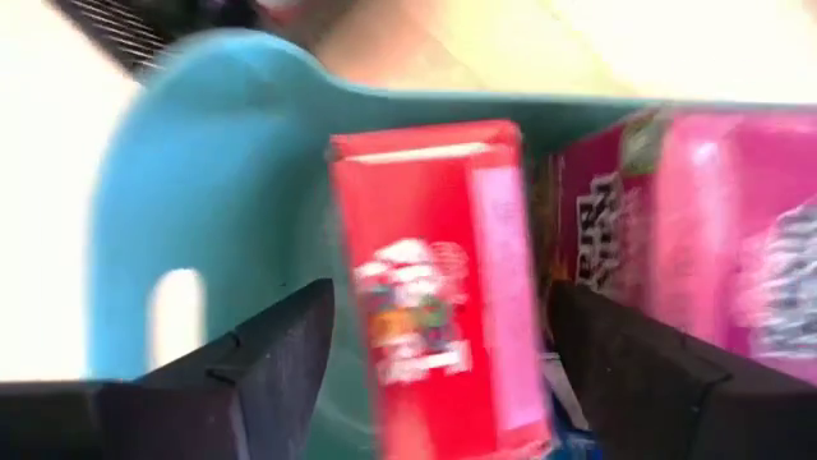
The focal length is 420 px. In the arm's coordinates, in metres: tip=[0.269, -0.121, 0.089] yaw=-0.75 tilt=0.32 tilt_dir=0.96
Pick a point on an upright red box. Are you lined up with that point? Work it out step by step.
Upright red box: at (434, 256)
Going straight down, the gripper lands at: (446, 297)
Gap right in the picture: about -0.004 m
Gap up in the picture: about 0.013 m
Picture right, in the arm's axes = (cos(yaw), sin(yaw)) = (cos(-0.75), sin(-0.75)) = (0.732, -0.682)
Picture up, in the arm's axes = (-sin(yaw), cos(yaw)) = (0.682, 0.732)
Move = gap right * picture right + gap up * picture up = -0.004 * (0.732, -0.682) + 0.013 * (0.682, 0.732) = (0.006, 0.012) m
Goal = tip + move = (0.269, -0.121) + (0.006, 0.012) = (0.275, -0.109) m
Length of the move = sqrt(0.006^2 + 0.012^2) = 0.013 m
Lined up (within 0.02 m)? 0.013 < 0.02, so yes
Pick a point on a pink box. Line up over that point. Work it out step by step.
Pink box: at (728, 217)
Going straight down, the gripper lands at: (446, 297)
Gap right in the picture: about 0.056 m
Gap up in the picture: about 0.021 m
Picture right, in the arm's axes = (cos(yaw), sin(yaw)) = (cos(-0.75), sin(-0.75)) = (0.732, -0.682)
Picture up, in the arm's axes = (-sin(yaw), cos(yaw)) = (0.682, 0.732)
Move = gap right * picture right + gap up * picture up = 0.056 * (0.732, -0.682) + 0.021 * (0.682, 0.732) = (0.055, -0.023) m
Goal = tip + move = (0.269, -0.121) + (0.055, -0.023) = (0.324, -0.144) m
Length of the move = sqrt(0.055^2 + (-0.023)^2) = 0.060 m
Lined up already (within 0.02 m)? 0.060 >= 0.02, so no
